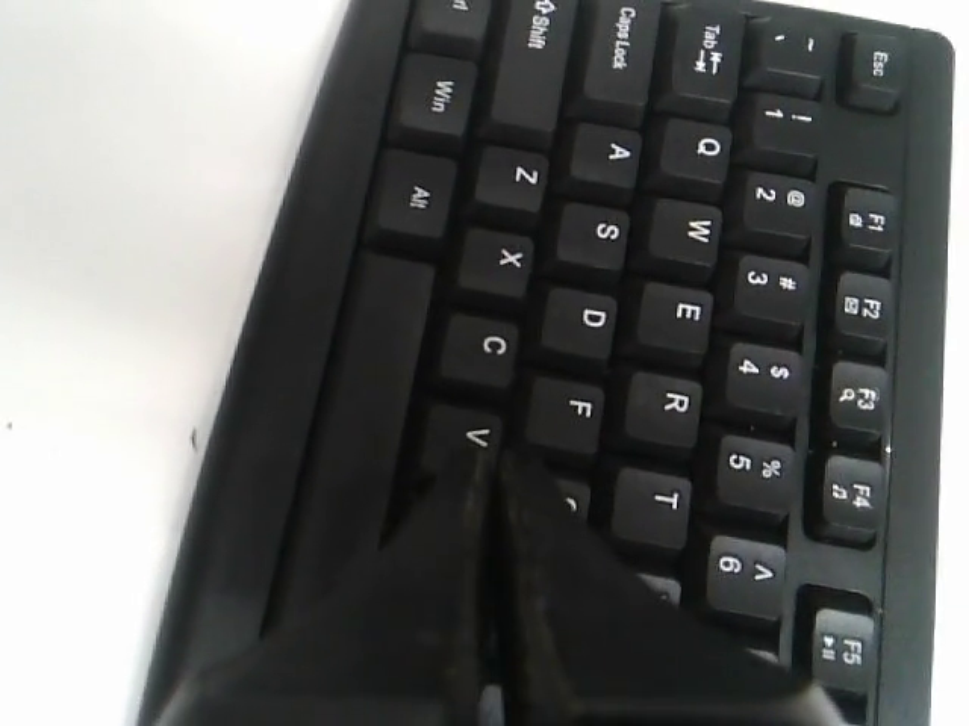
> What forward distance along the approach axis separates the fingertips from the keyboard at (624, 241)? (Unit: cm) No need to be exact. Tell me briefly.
5 cm or so.
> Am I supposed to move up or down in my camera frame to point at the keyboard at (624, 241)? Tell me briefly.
Up, in the camera frame.
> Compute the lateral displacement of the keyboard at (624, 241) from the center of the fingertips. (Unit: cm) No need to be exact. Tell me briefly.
Something like 3 cm right.
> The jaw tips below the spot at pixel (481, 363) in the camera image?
Yes.
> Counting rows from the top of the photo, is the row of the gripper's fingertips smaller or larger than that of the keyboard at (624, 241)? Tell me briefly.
The row number is larger for the gripper's fingertips.
